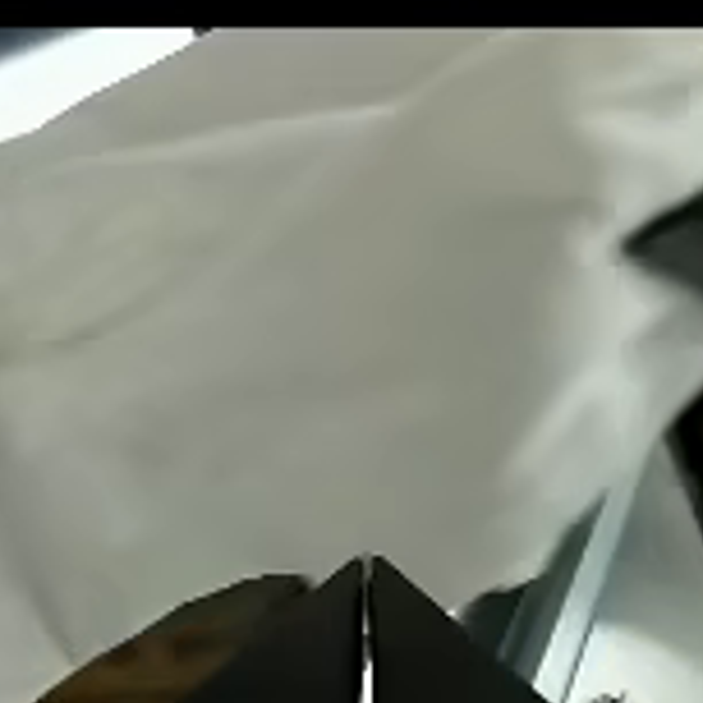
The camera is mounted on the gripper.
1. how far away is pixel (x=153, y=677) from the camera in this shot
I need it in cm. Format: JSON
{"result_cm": 50.1}
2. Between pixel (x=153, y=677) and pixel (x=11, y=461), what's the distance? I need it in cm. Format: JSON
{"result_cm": 13.6}
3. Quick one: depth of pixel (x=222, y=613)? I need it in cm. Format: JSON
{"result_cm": 54.7}
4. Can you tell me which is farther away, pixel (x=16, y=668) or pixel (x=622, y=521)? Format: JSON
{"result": "pixel (x=622, y=521)"}
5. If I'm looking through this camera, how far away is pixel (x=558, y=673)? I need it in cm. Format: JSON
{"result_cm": 81.5}
